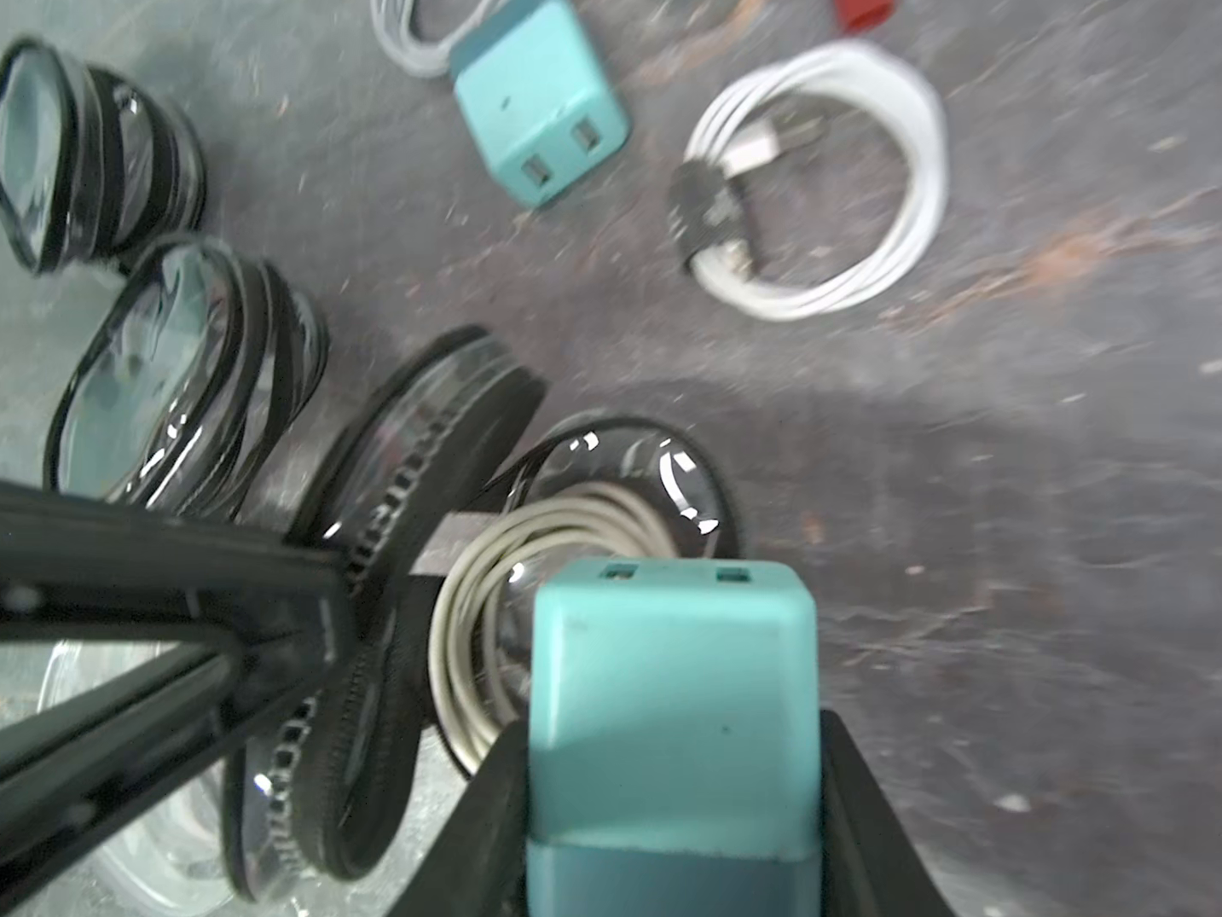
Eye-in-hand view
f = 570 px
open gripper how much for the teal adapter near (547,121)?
4.2 centimeters.
